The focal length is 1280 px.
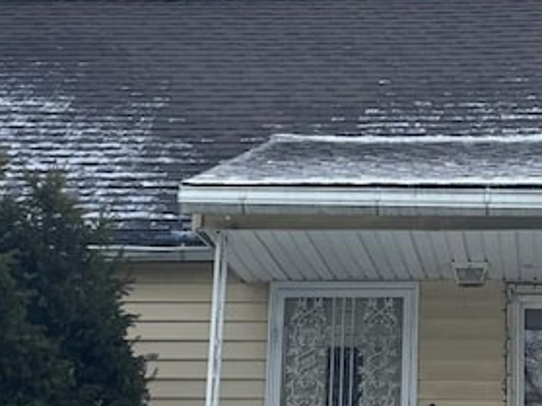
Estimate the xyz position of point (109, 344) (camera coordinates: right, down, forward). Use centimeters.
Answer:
(-80, 70, 651)

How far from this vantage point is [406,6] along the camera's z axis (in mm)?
10953

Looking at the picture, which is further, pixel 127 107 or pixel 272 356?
pixel 127 107

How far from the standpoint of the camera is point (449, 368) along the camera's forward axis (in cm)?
725

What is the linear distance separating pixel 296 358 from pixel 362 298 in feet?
1.69

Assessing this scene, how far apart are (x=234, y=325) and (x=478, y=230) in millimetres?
1974

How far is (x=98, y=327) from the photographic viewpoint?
6.51 m

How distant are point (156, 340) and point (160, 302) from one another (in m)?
0.23

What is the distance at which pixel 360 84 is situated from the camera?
9538 mm

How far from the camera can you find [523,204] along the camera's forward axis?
18.9 feet

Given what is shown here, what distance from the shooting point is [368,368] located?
7340 millimetres

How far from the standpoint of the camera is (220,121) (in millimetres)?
9172

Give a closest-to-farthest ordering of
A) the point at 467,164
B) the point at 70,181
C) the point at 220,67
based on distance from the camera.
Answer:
the point at 467,164 < the point at 70,181 < the point at 220,67

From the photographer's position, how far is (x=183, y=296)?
773 centimetres

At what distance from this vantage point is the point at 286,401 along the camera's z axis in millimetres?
7401

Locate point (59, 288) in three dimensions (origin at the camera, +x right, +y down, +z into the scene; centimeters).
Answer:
(-104, 42, 645)

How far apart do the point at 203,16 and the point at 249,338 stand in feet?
14.1

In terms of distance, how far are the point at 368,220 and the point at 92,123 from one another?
3.65 meters

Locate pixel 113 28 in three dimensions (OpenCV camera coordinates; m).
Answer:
(-1.32, -1.47, 10.93)

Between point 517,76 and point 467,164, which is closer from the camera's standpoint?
point 467,164

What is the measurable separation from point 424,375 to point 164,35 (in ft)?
15.0

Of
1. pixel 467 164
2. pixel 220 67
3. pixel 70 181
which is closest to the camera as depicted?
pixel 467 164

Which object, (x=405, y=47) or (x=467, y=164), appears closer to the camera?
(x=467, y=164)
